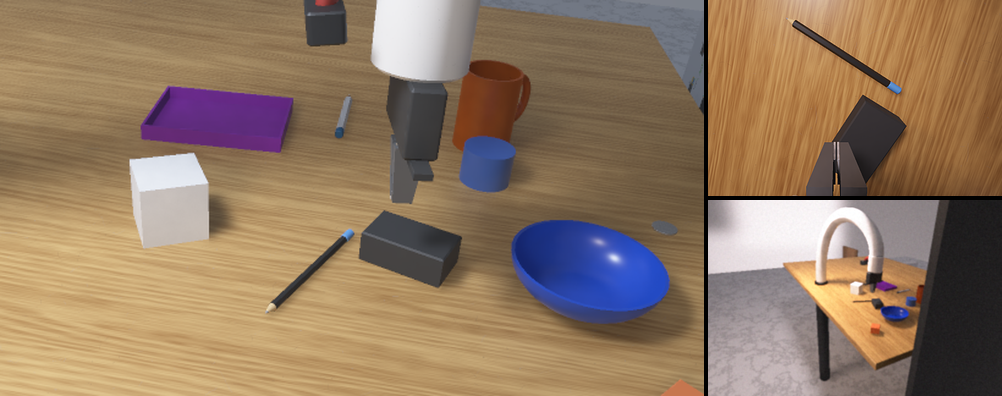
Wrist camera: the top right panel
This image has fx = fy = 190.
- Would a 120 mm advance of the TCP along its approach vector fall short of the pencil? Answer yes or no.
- no
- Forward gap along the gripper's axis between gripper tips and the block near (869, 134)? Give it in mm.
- about 47 mm
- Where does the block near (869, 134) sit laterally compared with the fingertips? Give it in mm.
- right by 31 mm
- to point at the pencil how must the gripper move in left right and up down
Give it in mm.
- right by 9 mm / up by 65 mm
